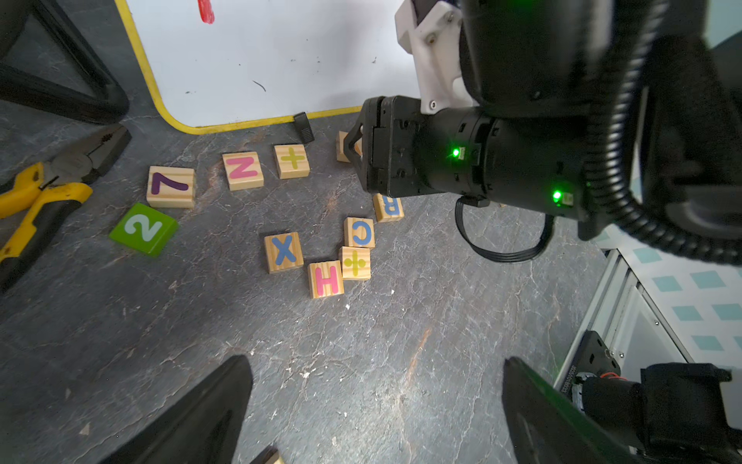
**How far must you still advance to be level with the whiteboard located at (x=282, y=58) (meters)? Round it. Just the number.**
0.21

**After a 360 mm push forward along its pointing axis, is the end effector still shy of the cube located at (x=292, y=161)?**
no

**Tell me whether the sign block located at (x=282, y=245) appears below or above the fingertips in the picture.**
above

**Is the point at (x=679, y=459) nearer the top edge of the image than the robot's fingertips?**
no

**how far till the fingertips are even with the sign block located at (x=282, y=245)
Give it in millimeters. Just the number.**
138

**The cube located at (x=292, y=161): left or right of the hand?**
left

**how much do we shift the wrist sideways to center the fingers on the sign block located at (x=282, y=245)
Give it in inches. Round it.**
3 left

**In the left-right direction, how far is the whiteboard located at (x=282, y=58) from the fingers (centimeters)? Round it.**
8 left

